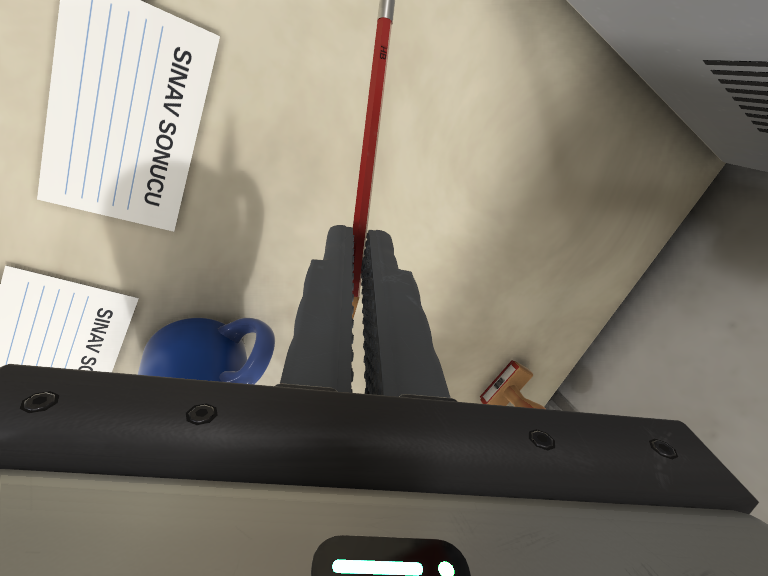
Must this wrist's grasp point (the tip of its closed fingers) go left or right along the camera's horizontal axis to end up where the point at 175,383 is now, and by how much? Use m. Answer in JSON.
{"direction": "left", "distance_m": 0.023}

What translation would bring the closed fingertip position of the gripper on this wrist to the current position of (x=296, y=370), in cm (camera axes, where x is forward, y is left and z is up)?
(-10.8, 0.7, -3.7)

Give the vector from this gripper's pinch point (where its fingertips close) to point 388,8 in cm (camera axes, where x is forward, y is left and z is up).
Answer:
(-0.1, -1.5, 11.7)

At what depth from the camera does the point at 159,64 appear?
24.8 cm

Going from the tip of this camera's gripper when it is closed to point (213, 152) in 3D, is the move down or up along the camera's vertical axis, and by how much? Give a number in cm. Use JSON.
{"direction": "up", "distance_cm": 7.2}

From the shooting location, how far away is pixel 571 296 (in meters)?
0.471

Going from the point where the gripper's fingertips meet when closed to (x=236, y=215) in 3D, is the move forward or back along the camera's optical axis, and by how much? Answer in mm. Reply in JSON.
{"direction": "forward", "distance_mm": 99}

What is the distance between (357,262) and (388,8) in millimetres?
124

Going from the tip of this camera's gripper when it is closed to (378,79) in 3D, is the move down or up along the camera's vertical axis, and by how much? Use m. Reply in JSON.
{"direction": "up", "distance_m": 0.083}

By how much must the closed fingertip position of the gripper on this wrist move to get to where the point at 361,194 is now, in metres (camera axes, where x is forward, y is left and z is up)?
(-0.001, -0.002, 0.027)

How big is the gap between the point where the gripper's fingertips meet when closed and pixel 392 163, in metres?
0.145

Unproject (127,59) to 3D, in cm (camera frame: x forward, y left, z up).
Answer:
(24.2, 14.6, 13.0)

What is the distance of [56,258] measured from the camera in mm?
279

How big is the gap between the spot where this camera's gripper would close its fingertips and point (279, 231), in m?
0.135

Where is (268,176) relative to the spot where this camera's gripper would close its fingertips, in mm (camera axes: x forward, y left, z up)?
(94, 69, 61)

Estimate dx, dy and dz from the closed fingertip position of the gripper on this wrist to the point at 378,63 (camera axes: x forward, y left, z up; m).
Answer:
(-0.001, -0.010, 0.091)

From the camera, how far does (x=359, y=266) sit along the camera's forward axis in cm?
20.6

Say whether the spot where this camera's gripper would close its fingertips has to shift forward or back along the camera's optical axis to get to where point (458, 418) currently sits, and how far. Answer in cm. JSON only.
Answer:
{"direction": "back", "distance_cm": 12.9}
